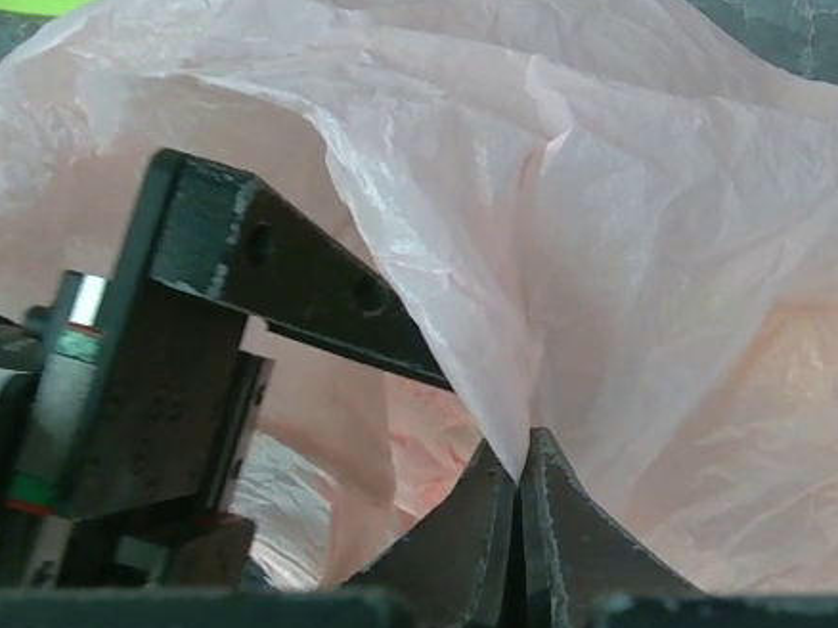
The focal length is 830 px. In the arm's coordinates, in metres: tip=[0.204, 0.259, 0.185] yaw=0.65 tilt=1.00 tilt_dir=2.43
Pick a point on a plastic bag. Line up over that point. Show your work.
Plastic bag: pixel (500, 173)
Spot straight below the gripper: (667, 430)
Offset right in the image: about -0.001 m
Offset up in the image: about 0.047 m
Image right, in the arm's axes = (cos(yaw), sin(yaw)) = (cos(0.65), sin(0.65)) = (0.796, 0.605)
Image up, in the arm's axes = (-sin(yaw), cos(yaw)) = (-0.605, 0.796)
Move = offset right * image right + offset up * image up = -0.001 * (0.796, 0.605) + 0.047 * (-0.605, 0.796) = (-0.029, 0.037) m
Target = tip + move = (0.204, 0.259) + (-0.029, 0.037) = (0.175, 0.296) m
Length of the move = sqrt((-0.029)^2 + 0.037^2) = 0.047 m
Lined up before the move (within 0.02 m)? 0.047 >= 0.02, so no
